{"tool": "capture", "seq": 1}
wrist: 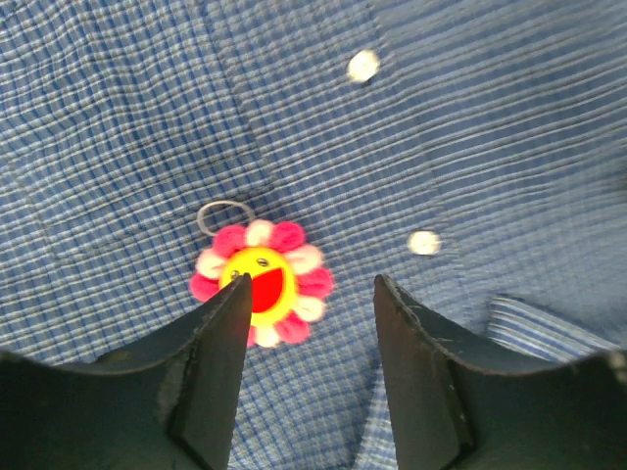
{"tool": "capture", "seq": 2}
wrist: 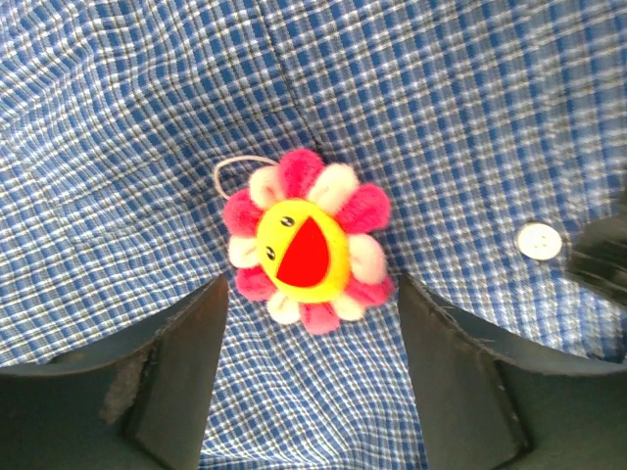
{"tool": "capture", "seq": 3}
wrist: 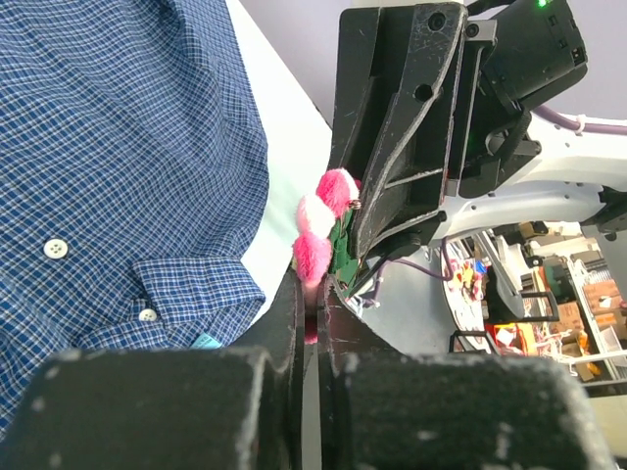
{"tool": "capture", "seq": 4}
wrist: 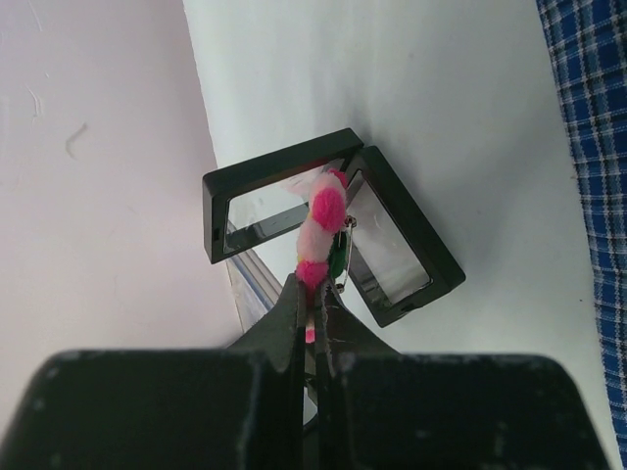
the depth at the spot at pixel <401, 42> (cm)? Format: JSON {"answer_cm": 13.1}
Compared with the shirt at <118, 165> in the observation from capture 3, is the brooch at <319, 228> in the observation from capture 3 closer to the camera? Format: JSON {"answer": true}
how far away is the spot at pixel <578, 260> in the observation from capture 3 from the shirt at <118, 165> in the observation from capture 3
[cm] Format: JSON {"answer_cm": 462.4}
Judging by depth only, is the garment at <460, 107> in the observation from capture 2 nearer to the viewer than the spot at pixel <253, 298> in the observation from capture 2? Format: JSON {"answer": true}
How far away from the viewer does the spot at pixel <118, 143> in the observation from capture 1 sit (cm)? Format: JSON {"answer_cm": 17.8}
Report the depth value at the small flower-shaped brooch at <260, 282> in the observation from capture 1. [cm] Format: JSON {"answer_cm": 17.6}
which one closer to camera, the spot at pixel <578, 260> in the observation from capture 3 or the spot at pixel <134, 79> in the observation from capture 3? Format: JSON {"answer": "spot at pixel <134, 79> in the observation from capture 3"}
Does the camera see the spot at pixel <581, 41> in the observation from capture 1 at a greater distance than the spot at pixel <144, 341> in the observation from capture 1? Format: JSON {"answer": true}
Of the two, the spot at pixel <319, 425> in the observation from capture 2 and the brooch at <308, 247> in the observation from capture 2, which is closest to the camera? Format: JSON {"answer": "brooch at <308, 247> in the observation from capture 2"}
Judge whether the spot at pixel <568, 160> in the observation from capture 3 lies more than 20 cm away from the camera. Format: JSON {"answer": true}
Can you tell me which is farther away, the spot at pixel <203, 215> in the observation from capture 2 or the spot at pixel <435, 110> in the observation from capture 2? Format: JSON {"answer": "spot at pixel <203, 215> in the observation from capture 2"}
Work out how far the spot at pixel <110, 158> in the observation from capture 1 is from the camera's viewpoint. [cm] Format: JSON {"answer_cm": 18.0}
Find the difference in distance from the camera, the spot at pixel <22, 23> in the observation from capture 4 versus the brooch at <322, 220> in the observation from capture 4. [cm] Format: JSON {"answer_cm": 14.6}
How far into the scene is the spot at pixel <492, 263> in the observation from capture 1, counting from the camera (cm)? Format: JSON {"answer_cm": 19.6}
